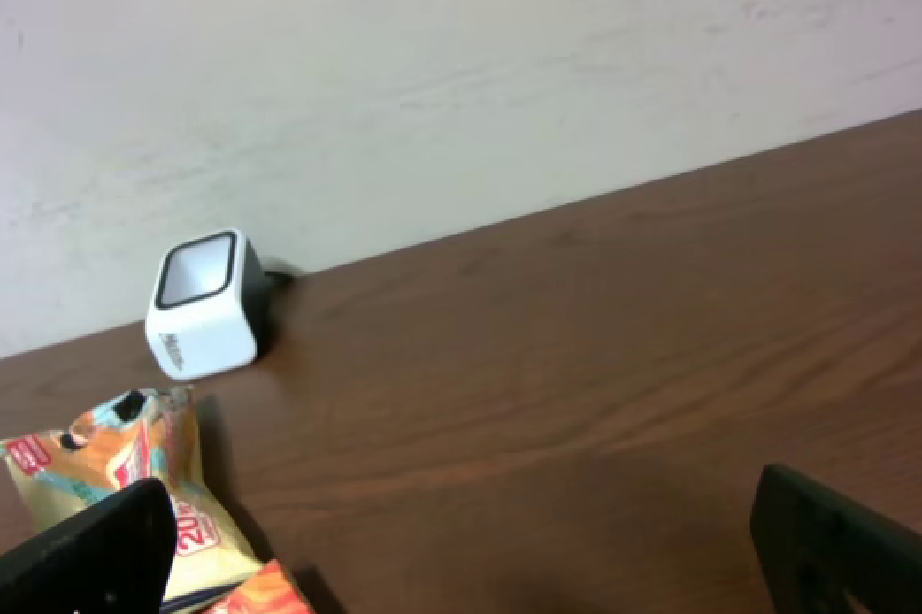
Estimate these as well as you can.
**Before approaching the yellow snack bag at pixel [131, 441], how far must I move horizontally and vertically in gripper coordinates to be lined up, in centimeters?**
21.2 cm left; 16.0 cm down

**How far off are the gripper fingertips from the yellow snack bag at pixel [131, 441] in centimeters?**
35.3 cm

